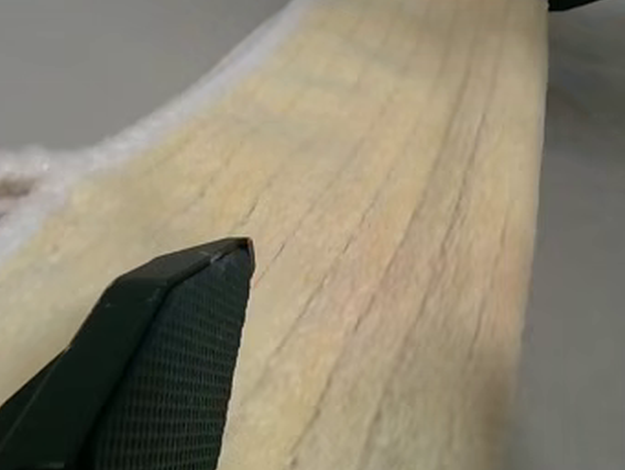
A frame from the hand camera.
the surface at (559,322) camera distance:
17.8 cm
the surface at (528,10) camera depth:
28.9 cm
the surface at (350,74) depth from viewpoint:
24.5 cm
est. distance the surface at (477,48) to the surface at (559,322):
13.0 cm
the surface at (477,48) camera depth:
26.9 cm
